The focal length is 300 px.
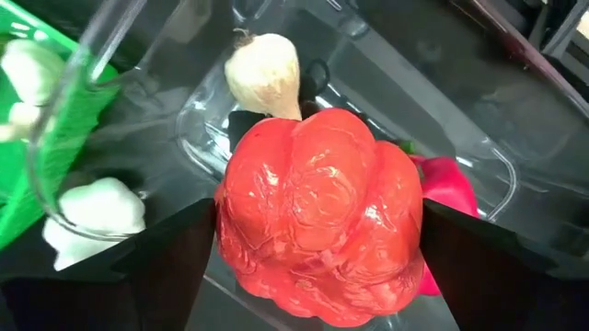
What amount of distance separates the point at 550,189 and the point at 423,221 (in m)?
0.195

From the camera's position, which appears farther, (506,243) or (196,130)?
(196,130)

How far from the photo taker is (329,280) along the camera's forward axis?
9.5 cm

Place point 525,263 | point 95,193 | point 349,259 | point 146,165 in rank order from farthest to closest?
point 146,165 > point 95,193 > point 349,259 > point 525,263

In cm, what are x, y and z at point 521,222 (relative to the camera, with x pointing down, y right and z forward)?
(4.5, 17.7, 22.8)

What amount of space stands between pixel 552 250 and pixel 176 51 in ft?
0.700

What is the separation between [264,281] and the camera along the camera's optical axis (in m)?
0.101

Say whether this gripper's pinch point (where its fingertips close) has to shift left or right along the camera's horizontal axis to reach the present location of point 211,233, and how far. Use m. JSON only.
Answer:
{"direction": "left", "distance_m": 0.038}

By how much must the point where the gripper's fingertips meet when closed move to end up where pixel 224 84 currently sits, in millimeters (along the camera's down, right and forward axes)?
(-73, -57, 95)

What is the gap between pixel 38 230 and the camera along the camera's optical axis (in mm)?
227

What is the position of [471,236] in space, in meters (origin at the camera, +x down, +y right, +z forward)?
(0.019, 0.046, 0.077)

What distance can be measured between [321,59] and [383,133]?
67 mm

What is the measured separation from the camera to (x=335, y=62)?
201mm

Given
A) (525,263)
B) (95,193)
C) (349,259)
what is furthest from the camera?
(95,193)

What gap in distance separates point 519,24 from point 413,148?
0.098 m

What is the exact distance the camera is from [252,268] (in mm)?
99

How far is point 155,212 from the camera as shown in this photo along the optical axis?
0.225 m

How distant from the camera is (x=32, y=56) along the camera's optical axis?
16.8 cm

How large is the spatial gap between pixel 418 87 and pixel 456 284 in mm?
155

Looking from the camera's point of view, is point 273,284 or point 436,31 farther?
point 436,31

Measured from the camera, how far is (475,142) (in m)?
0.214

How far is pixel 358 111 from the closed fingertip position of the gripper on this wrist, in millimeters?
120

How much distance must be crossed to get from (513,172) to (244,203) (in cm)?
21.9

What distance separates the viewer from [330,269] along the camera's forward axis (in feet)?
0.300

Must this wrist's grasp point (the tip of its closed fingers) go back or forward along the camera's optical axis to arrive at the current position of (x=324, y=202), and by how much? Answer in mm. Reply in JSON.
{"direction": "back", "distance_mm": 25}

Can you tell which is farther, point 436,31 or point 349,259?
point 436,31

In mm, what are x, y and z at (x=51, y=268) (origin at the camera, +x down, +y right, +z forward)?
(83, -190, 234)
